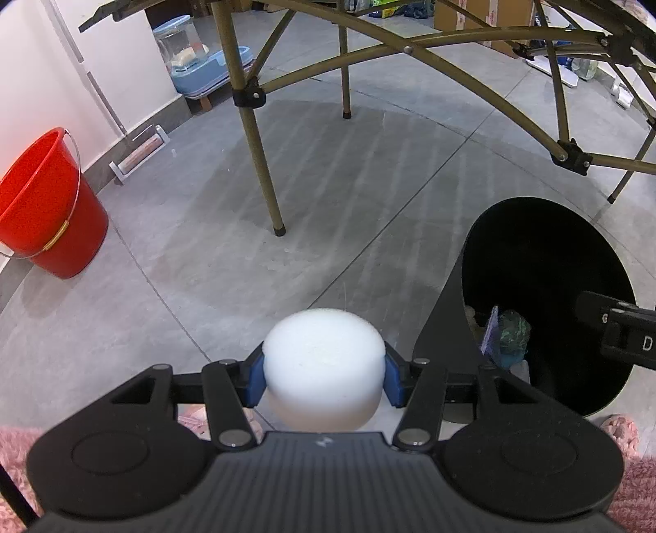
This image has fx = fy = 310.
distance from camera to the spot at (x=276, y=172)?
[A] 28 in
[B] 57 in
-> A
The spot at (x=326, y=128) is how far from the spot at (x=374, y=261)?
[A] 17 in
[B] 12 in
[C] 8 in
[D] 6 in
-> A
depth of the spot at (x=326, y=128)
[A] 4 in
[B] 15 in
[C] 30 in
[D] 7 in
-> C
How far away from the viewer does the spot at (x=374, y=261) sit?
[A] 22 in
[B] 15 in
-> A
